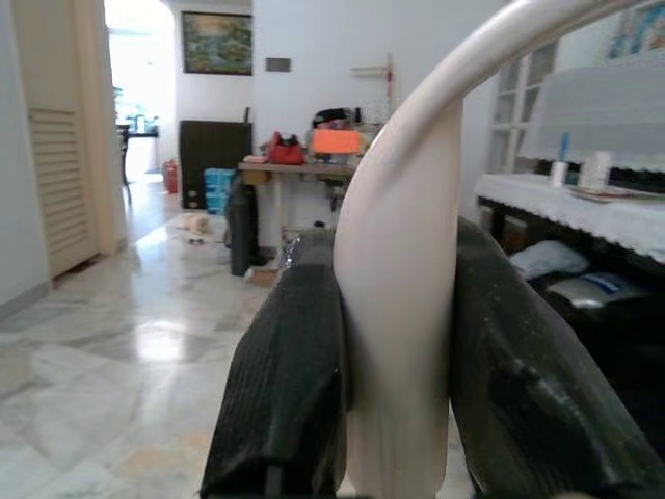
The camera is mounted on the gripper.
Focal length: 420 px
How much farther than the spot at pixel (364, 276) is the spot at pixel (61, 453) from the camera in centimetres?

101.3 cm.

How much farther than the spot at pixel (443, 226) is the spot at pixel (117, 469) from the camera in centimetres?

98.0 cm.

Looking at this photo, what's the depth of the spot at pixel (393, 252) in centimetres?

6.5 cm.

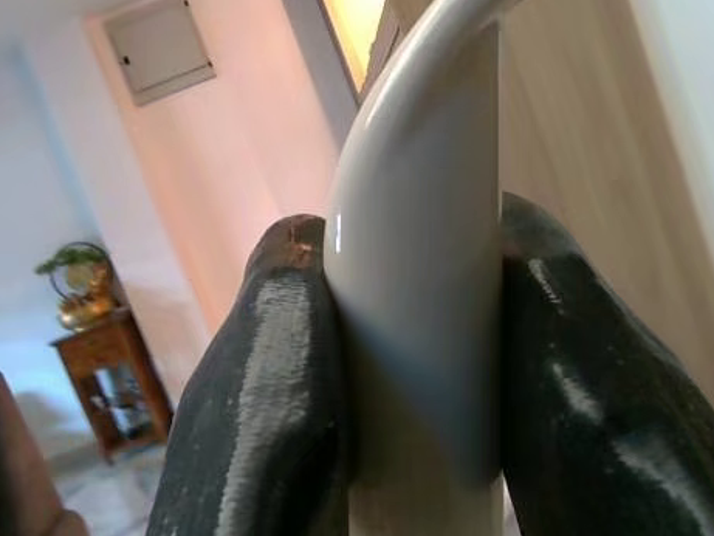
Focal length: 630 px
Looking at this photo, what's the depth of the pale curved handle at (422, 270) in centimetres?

6.7 cm.

